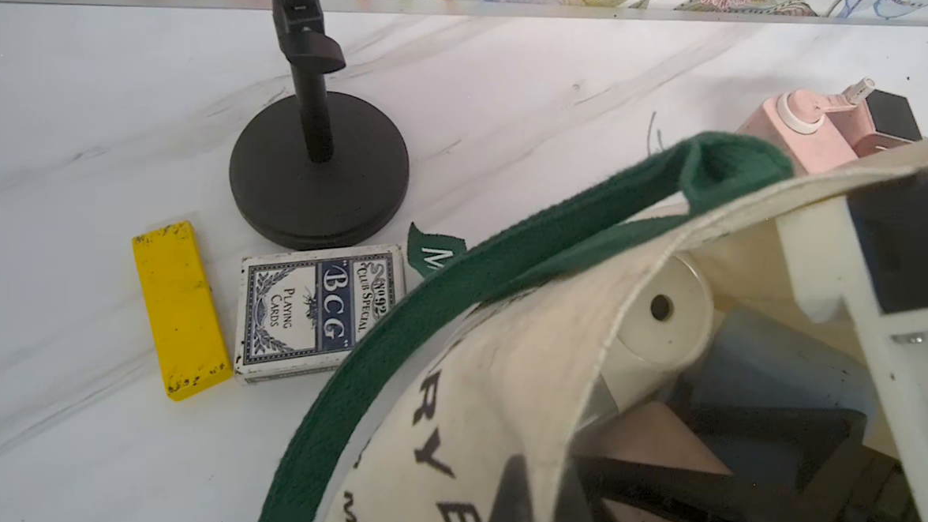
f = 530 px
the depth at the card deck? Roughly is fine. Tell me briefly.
From the lens, the card deck is about 302mm away.
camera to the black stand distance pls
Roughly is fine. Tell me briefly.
Measured from the camera, the black stand is 338mm away.
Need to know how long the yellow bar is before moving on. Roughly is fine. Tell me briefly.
Along its longest axis, the yellow bar measures 92mm.
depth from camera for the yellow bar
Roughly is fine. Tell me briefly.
The yellow bar has a depth from the camera of 292mm.
